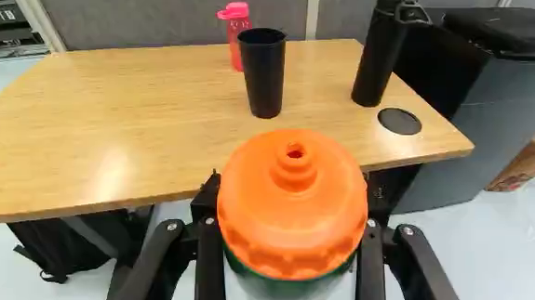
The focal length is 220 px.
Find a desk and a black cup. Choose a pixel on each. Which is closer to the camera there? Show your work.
Desk: at (124, 117), depth ≈ 47.5 cm
Black cup: at (262, 71), depth ≈ 40.3 cm
Compare the depths: 40.3 < 47.5
Closer: black cup
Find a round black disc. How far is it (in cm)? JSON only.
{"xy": [399, 121], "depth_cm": 49.5}
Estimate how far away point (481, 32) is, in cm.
59.6
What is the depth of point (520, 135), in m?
0.799
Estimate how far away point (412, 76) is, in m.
0.826
